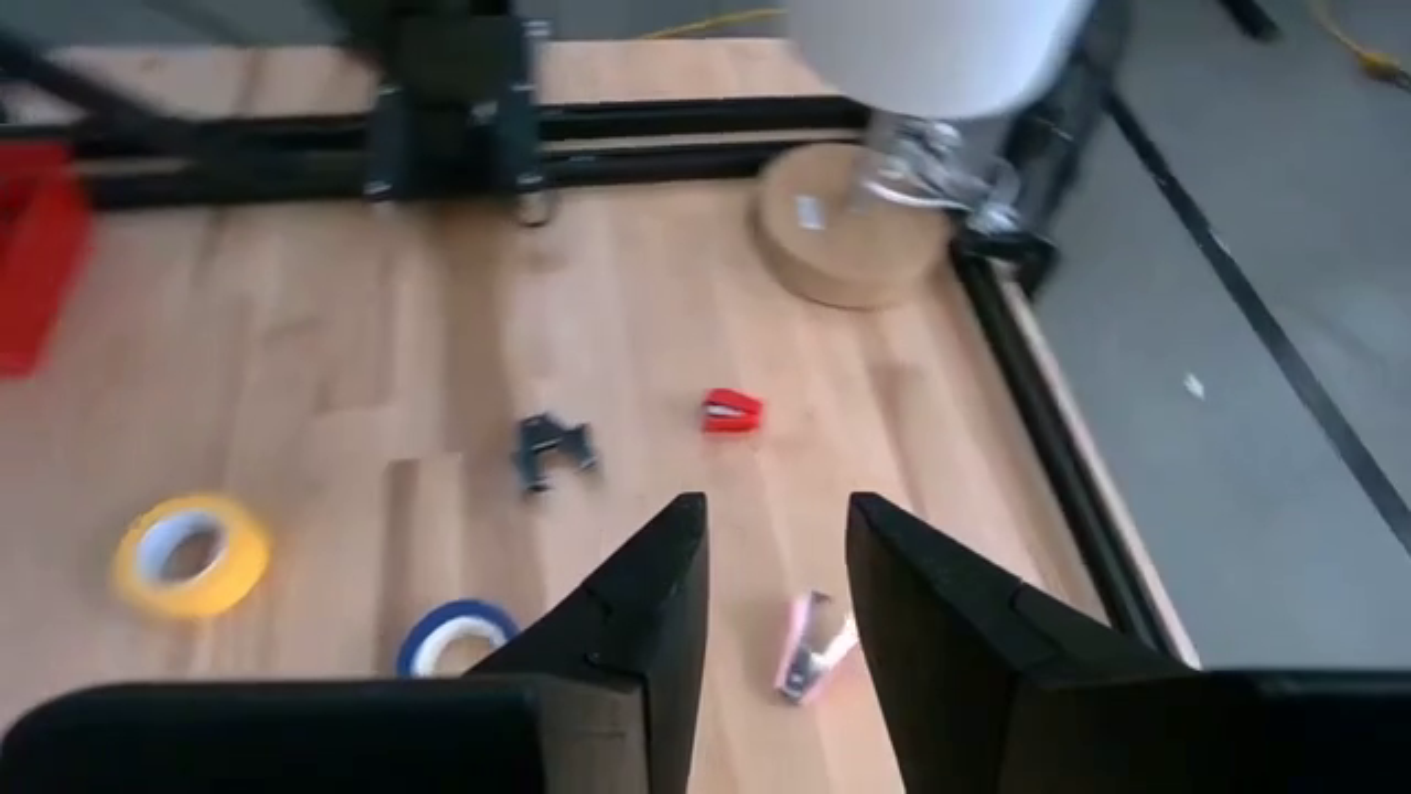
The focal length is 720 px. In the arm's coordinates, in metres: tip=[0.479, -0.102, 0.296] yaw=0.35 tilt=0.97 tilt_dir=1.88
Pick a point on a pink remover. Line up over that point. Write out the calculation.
Pink remover: pixel (814, 647)
Spot straight below the gripper: (695, 781)
Gap right in the image ≈ 0.064 m
Gap up in the image ≈ 0.067 m
Image right, in the arm's axes = (cos(yaw), sin(yaw)) = (cos(0.35), sin(0.35)) = (0.939, 0.343)
Image up, in the arm's axes = (-sin(yaw), cos(yaw)) = (-0.343, 0.939)
Move = gap right × image right + gap up × image up = 0.064 × (0.939, 0.343) + 0.067 × (-0.343, 0.939) = (0.037, 0.085) m
Target = tip + move = (0.479, -0.102) + (0.037, 0.085) = (0.516, -0.017) m
Length of the move = √(0.037² + 0.085²) = 0.093 m
Already lined up (within 0.02 m)? 0.093 ≥ 0.02, so no
